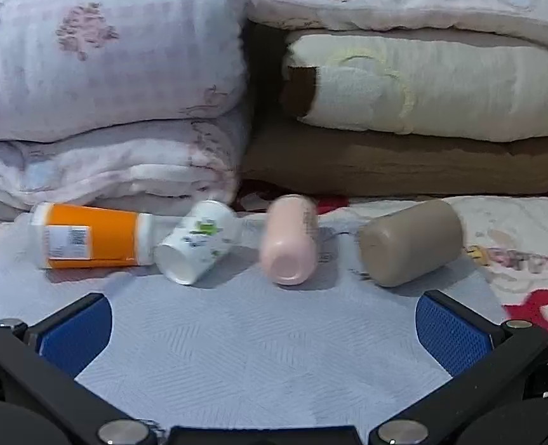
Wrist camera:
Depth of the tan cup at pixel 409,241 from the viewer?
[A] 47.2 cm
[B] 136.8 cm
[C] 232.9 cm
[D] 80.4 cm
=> A
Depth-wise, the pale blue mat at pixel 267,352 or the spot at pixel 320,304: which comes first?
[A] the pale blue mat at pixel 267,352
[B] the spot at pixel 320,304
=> A
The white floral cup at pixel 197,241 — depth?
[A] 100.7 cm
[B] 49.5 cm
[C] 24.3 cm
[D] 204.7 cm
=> B
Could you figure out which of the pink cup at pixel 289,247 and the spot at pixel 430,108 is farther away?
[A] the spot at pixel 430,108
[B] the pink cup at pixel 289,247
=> A
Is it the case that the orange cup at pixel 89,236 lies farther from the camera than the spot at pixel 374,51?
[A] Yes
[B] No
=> B
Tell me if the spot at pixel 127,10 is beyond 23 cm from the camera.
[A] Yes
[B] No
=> A
